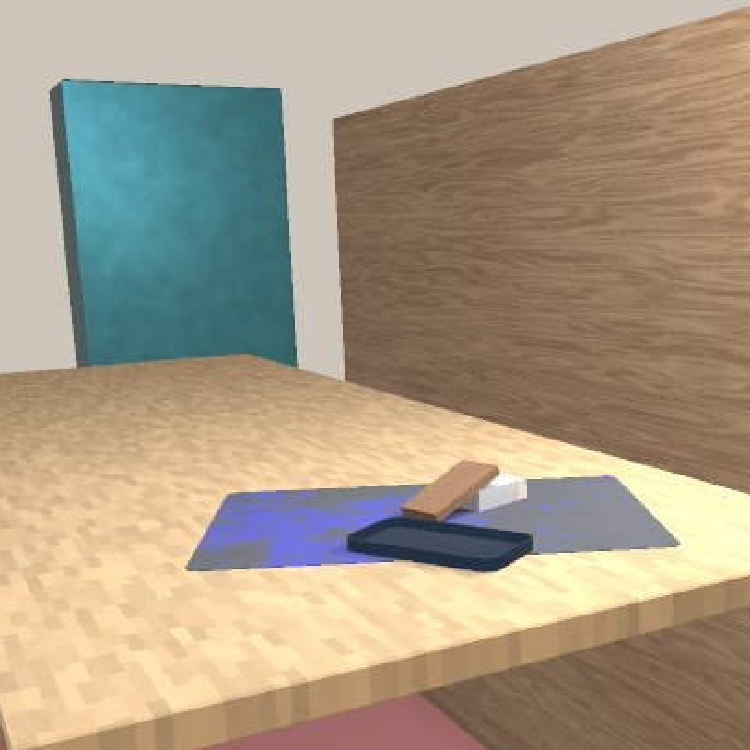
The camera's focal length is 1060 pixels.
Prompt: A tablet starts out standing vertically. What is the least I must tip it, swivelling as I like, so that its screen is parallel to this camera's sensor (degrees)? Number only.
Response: 8

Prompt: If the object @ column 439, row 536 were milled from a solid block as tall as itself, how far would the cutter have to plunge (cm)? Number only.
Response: 1.0

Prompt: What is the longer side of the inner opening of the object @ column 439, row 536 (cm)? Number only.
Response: 14.6

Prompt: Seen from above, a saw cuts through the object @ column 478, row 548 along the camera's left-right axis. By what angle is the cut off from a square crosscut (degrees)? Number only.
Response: 55

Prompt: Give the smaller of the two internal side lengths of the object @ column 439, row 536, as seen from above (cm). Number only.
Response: 7.6

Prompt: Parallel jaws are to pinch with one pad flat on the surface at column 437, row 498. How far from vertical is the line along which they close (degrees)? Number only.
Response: 19

